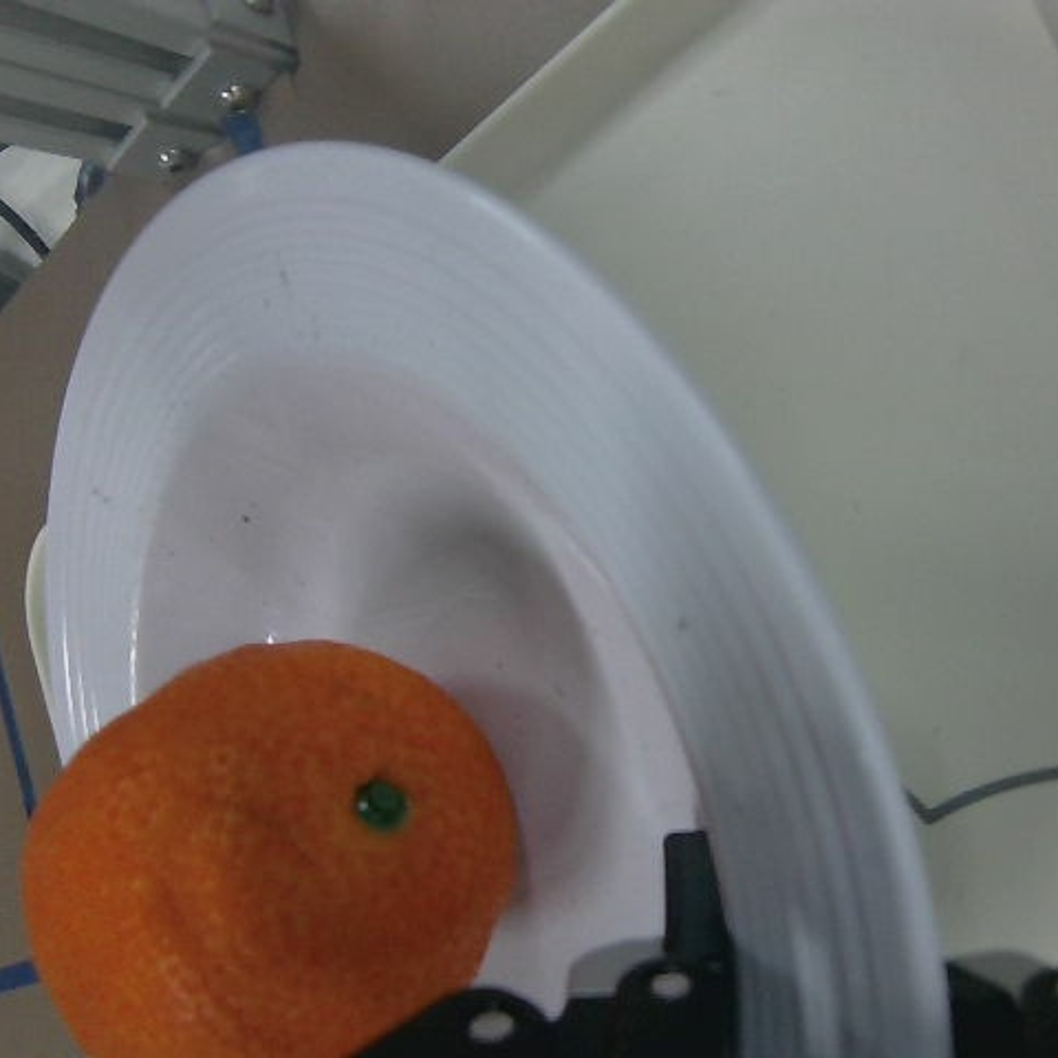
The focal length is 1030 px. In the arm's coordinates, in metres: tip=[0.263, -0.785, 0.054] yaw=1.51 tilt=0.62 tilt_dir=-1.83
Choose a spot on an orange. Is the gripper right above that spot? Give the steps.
Orange: at (270, 865)
Spot straight below the gripper: (852, 825)
Offset right in the picture ~ -0.049 m
Offset up in the picture ~ 0.011 m (measured parallel to the ground, though from here the point appears below the landing spot)
Picture right, in the arm's axes = (cos(yaw), sin(yaw)) = (cos(1.51), sin(1.51)) = (0.061, 0.998)
Picture up, in the arm's axes = (-sin(yaw), cos(yaw)) = (-0.998, 0.061)
Move = offset right * picture right + offset up * picture up = -0.049 * (0.061, 0.998) + 0.011 * (-0.998, 0.061) = (-0.014, -0.048) m
New position = tip + move = (0.263, -0.785) + (-0.014, -0.048) = (0.249, -0.833) m
Distance to move = sqrt((-0.014)**2 + (-0.048)**2) = 0.050 m
Lined up (within 0.02 m)? 0.050 >= 0.02, so no
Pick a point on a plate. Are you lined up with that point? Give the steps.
Plate: at (364, 417)
Spot straight below the gripper: (852, 825)
Offset right in the picture ~ -0.050 m
Offset up in the picture ~ 0.077 m
Picture right, in the arm's axes = (cos(yaw), sin(yaw)) = (cos(1.51), sin(1.51)) = (0.061, 0.998)
Picture up, in the arm's axes = (-sin(yaw), cos(yaw)) = (-0.998, 0.061)
Move = offset right * picture right + offset up * picture up = -0.050 * (0.061, 0.998) + 0.077 * (-0.998, 0.061) = (-0.080, -0.045) m
New position = tip + move = (0.263, -0.785) + (-0.080, -0.045) = (0.183, -0.830) m
Distance to move = sqrt((-0.080)**2 + (-0.045)**2) = 0.092 m
Lined up (within 0.02 m)? 0.092 >= 0.02, so no
